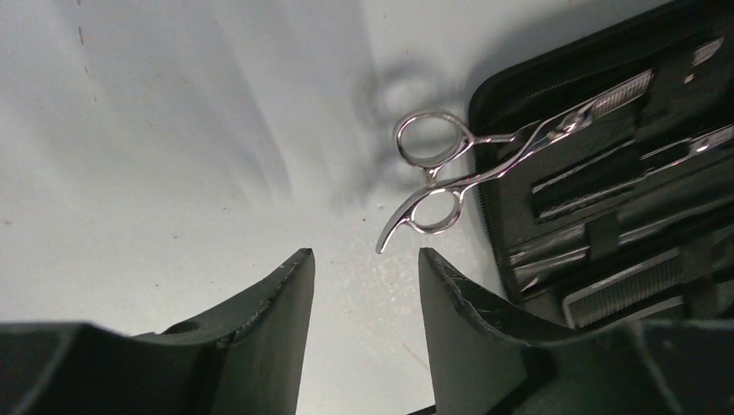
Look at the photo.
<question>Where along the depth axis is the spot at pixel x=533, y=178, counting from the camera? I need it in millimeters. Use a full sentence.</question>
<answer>From the lens, the spot at pixel x=533, y=178 is about 174 mm away.</answer>
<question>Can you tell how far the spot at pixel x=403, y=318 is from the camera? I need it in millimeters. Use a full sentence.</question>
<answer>The spot at pixel x=403, y=318 has a depth from the camera of 215 mm.</answer>
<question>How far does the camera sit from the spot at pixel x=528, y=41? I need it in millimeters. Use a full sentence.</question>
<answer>Measured from the camera, the spot at pixel x=528, y=41 is 151 mm away.</answer>
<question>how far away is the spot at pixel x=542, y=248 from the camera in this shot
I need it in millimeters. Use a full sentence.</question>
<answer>The distance from the camera to the spot at pixel x=542, y=248 comes out to 195 mm.</answer>
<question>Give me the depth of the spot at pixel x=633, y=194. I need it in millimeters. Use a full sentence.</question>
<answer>The distance from the camera to the spot at pixel x=633, y=194 comes out to 190 mm.</answer>
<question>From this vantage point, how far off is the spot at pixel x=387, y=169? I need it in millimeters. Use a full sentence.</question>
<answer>From the lens, the spot at pixel x=387, y=169 is about 166 mm away.</answer>
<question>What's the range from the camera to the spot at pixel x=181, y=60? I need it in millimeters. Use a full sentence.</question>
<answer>The spot at pixel x=181, y=60 appears at a camera distance of 128 mm.</answer>
